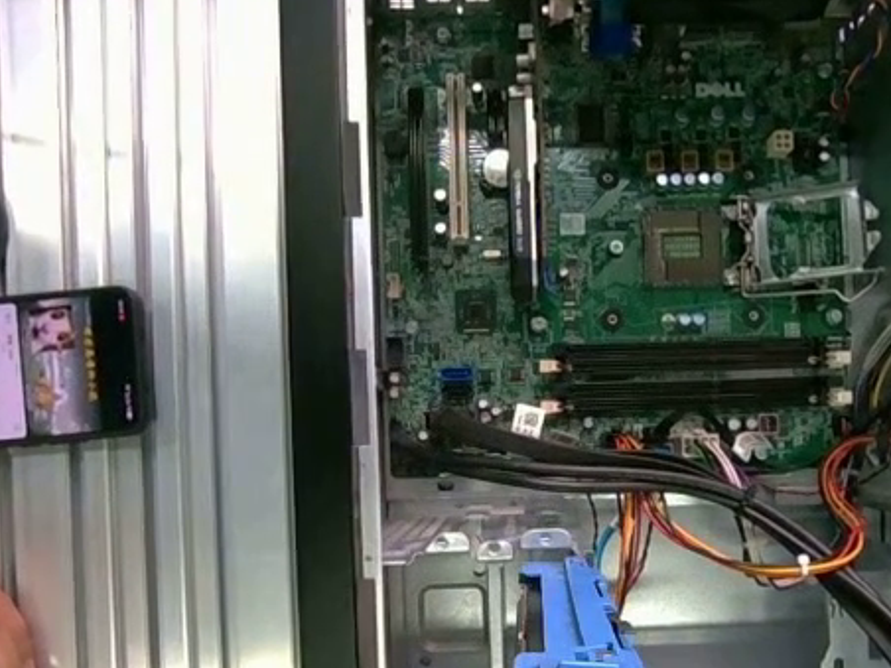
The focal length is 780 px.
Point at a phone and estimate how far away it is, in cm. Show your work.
Pixel: (22, 369)
Edges: (16, 299), (28, 444)
Size in the image = sqrt((28 - 16)^2 + (444 - 299)^2) = 145 px
True size: about 7.8 cm
Depth = focal length * true size / size in the image = 780 * 7.8 / 145 = 42.0 cm
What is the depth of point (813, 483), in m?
0.413
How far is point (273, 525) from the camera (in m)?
0.425
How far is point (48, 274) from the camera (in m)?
0.423
